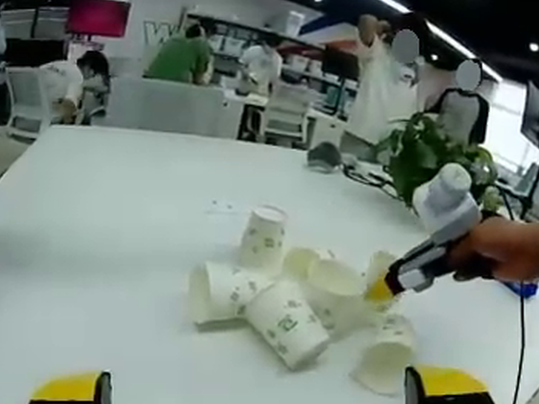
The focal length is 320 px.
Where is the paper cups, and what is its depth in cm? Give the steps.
Location: (295, 300)
Edge pixels: (265, 342), (309, 307)
Apparent span = sqrt((309 - 265)**2 + (342 - 307)**2) = 56 px
Physical span ~ 6.3 cm
Depth = focal length * physical span / apparent span = 320 * 6.3 / 56 = 36.0 cm
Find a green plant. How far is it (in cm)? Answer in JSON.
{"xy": [421, 146], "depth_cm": 77.4}
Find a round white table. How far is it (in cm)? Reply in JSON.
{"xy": [111, 254], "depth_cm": 44.5}
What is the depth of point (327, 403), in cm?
30.4
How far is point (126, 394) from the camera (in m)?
0.261
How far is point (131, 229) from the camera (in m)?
0.516
